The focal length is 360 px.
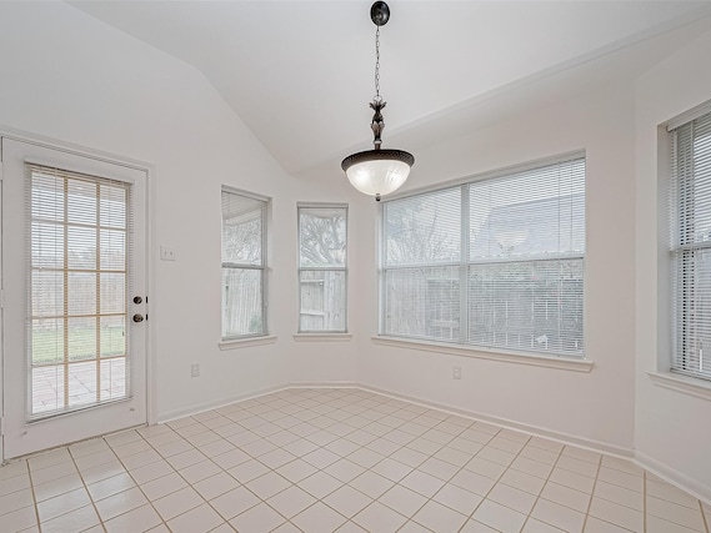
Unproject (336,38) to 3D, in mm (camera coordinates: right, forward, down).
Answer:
(-145, 2652, -1707)

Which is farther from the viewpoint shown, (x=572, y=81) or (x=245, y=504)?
(x=572, y=81)

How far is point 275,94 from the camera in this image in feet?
11.0

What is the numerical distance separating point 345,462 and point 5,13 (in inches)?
152

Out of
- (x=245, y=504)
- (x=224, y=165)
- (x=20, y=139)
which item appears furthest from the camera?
(x=224, y=165)

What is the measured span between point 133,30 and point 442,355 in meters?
3.98

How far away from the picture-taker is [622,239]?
8.88 ft

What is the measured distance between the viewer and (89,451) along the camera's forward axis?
252 cm

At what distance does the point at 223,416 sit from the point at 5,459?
4.93 feet

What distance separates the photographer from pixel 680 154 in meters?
2.48

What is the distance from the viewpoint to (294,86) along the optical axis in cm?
320

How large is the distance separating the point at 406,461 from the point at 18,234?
10.3 ft

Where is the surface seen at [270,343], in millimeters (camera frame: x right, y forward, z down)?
(-986, 4057, 893)

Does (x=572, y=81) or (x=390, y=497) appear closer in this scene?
(x=390, y=497)

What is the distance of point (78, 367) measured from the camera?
2.61 meters

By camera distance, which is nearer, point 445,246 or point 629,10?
point 629,10

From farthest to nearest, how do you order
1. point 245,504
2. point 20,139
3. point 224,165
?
1. point 224,165
2. point 20,139
3. point 245,504

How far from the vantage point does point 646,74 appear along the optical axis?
2.56 m

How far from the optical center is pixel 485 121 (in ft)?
10.5

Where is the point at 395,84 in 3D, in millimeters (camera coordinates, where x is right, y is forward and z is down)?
(316, 2883, -1469)

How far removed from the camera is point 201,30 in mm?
2840

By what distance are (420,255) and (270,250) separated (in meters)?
1.72

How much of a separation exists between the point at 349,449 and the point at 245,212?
2.64 metres
